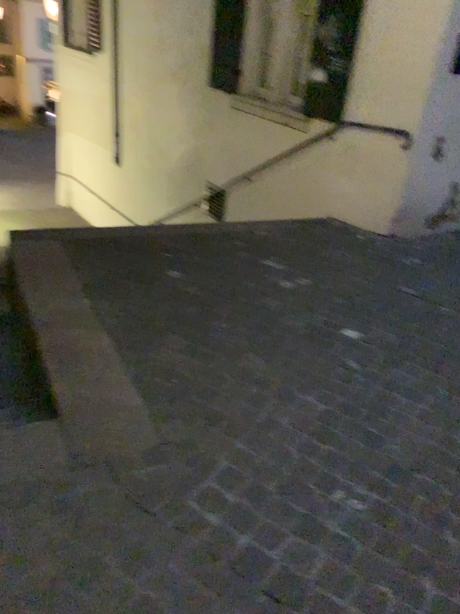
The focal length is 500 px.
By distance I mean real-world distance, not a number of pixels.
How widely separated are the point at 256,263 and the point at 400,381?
58.6 inches

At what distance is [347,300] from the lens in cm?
315

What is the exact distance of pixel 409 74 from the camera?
155 inches

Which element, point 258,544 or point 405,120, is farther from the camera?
point 405,120

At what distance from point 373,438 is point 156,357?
104cm

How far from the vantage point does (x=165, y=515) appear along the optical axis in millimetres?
1569

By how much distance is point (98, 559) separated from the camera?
4.65 ft

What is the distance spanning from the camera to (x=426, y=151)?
431 cm

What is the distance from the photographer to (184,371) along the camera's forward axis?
2295 mm

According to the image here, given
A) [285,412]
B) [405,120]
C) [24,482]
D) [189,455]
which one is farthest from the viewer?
[405,120]

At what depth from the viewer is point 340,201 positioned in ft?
15.5

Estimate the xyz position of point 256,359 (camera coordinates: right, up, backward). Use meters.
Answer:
(0.13, -0.29, -2.44)

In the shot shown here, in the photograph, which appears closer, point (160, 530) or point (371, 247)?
point (160, 530)

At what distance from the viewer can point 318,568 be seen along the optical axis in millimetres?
1466

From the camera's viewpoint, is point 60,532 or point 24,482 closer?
point 60,532

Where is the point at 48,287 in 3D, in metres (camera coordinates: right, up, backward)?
(-1.06, 0.07, -2.95)

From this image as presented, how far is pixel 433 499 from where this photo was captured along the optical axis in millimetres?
1767

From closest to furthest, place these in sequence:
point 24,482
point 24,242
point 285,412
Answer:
point 24,482, point 285,412, point 24,242

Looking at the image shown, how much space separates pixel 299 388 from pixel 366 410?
301 millimetres

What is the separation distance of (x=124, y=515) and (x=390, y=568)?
815mm

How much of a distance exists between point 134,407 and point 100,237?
206cm

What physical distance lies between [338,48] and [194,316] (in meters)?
3.06

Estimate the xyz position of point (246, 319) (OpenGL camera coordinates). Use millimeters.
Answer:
(98, -104, -2805)
